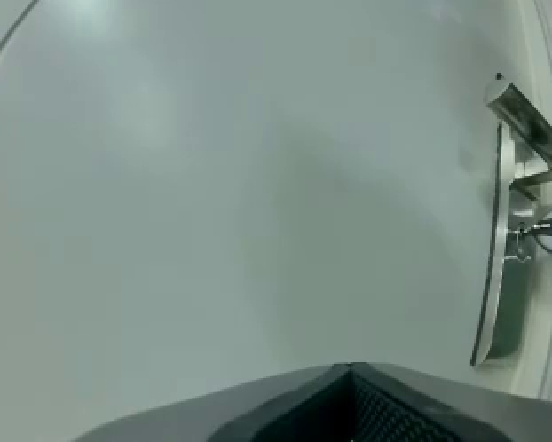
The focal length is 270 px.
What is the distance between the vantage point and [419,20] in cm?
21.3

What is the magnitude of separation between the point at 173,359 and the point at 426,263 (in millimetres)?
185

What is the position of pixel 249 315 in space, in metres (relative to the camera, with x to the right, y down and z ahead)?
(-0.017, 0.055, 0.154)

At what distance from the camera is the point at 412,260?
17.8cm

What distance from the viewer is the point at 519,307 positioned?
18.3cm

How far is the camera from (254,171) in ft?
0.54

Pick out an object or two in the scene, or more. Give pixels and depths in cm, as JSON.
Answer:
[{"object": "small key", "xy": [533, 228], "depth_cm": 17.2}, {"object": "lock plate", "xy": [496, 261], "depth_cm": 18.9}]

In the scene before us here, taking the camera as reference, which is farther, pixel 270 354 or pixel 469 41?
pixel 469 41

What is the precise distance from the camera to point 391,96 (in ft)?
0.63

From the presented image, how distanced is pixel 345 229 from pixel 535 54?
442 millimetres

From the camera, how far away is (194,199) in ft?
0.51

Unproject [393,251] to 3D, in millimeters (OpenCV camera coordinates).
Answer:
(83, 22, 176)

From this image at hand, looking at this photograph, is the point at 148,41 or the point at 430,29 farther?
the point at 430,29

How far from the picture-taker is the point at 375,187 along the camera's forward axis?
0.18 metres

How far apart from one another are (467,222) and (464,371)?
0.451 ft

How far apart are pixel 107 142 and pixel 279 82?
0.11 metres

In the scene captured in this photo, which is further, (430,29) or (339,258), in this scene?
(430,29)

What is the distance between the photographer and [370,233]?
174 millimetres
